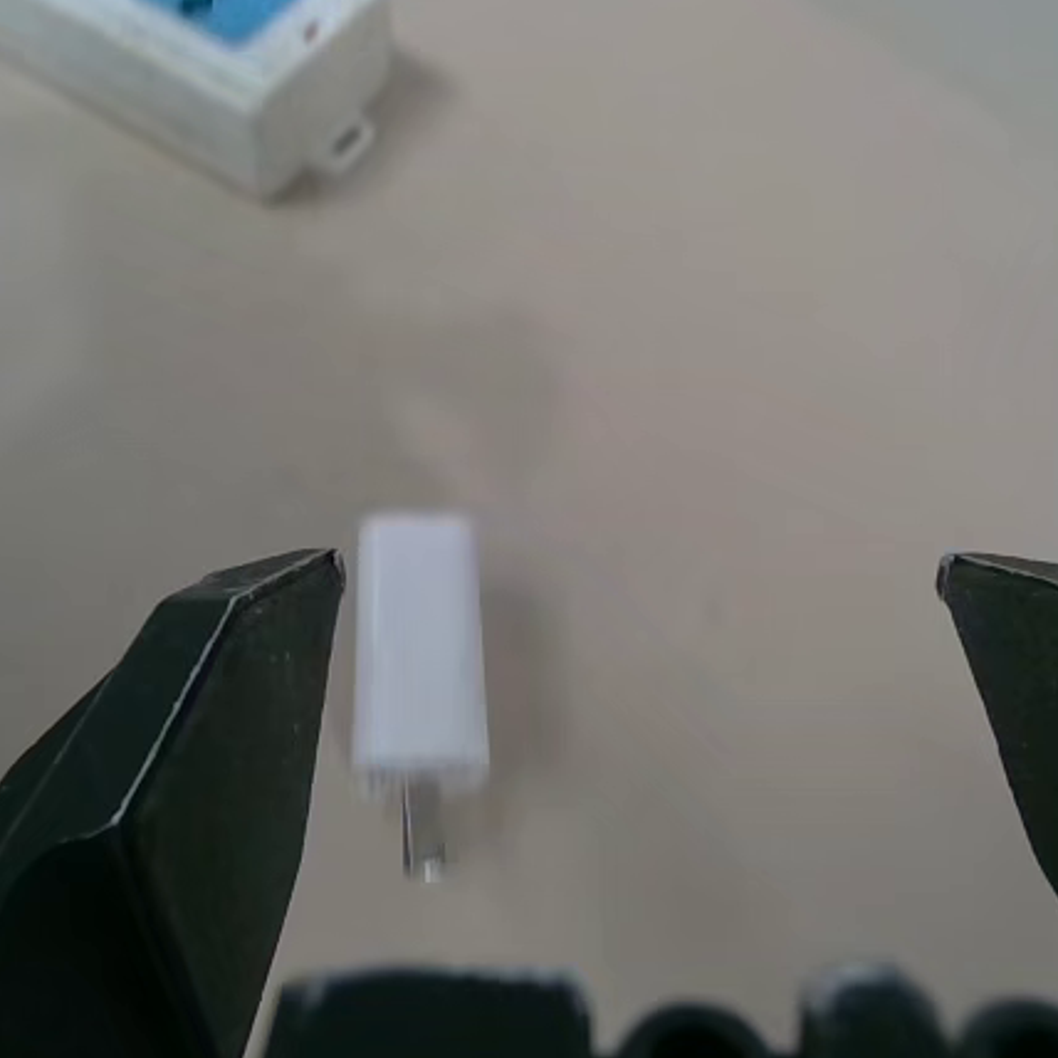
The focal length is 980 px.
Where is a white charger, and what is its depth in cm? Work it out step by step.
Pixel: (421, 740)
Edges: (357, 697), (483, 697)
Apparent span = 483 - 357 = 126 px
True span ≈ 2.1 cm
Depth = focal length · true span / apparent span = 980 · 2.1 / 126 = 16.3 cm
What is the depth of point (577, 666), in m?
0.20
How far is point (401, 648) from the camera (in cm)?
16.7
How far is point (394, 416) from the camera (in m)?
0.23
